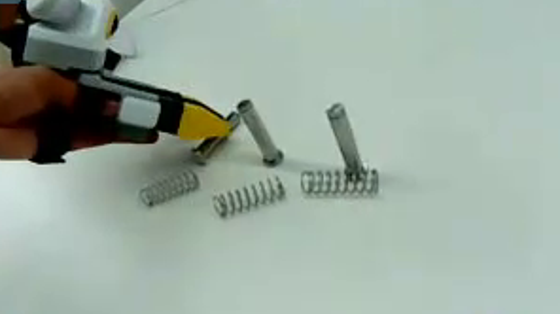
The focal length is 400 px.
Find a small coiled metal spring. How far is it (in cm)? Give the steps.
Pixel: (322, 184)
Endpoints: (301, 182), (377, 182)
Span in the image = 377 - 301 = 76 px
Physical span ≈ 5.2 cm
Depth = focal length * physical span / span in the image = 400 * 5.2 / 76 = 27.4 cm
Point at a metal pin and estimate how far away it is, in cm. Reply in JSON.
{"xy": [271, 156], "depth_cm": 30.1}
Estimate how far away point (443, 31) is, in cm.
33.8
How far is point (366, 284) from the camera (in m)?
0.202
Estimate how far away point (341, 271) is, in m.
0.215
